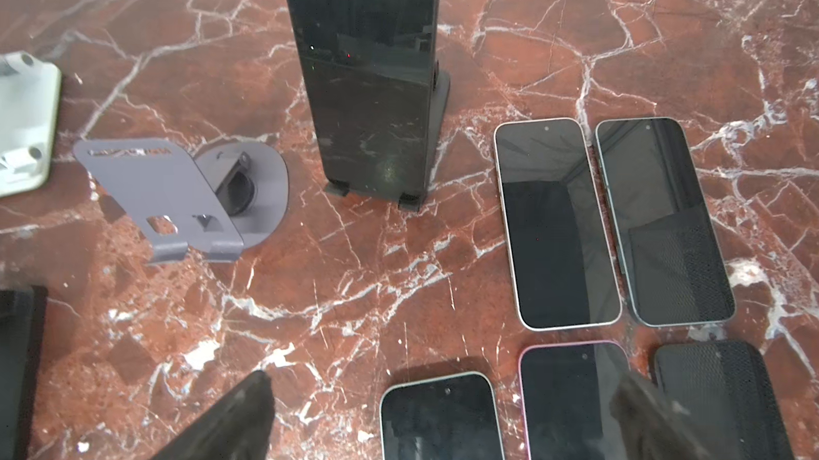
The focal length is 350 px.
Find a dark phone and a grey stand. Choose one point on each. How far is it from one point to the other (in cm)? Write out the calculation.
Dark phone: pixel (440, 432), depth ~ 21.2 cm
Grey stand: pixel (143, 175), depth ~ 19.1 cm
Gap across the image ~ 21.9 cm
Depth gap = 21.2 - 19.1 = 2.1 cm
Distance = sqrt(gap across the image**2 + depth gap**2) = sqrt(21.9**2 + 2.1**2) = 22.0 cm
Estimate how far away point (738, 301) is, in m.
0.246
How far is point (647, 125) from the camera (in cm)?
28.0
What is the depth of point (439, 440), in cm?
21.1
